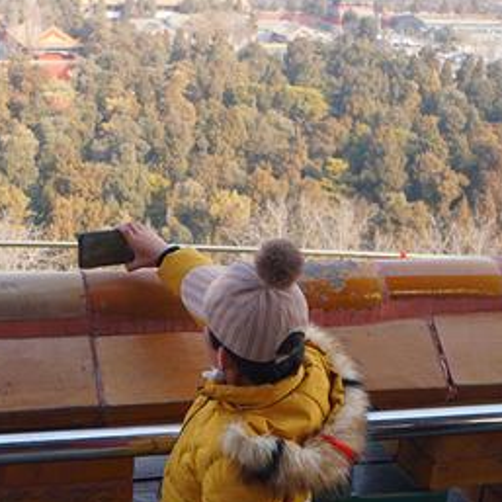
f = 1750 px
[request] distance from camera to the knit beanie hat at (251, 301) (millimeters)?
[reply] Roughly 3750 mm from the viewpoint.
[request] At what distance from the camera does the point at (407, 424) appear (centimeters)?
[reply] 375.3 cm, roughly.
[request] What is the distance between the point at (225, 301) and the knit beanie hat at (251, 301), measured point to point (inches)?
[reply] I'd say 2.1 in.
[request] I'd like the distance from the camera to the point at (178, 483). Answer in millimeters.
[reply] Approximately 3768 mm.
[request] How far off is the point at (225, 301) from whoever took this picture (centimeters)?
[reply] 375.5 cm or so.
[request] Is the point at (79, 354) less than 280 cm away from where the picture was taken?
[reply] no
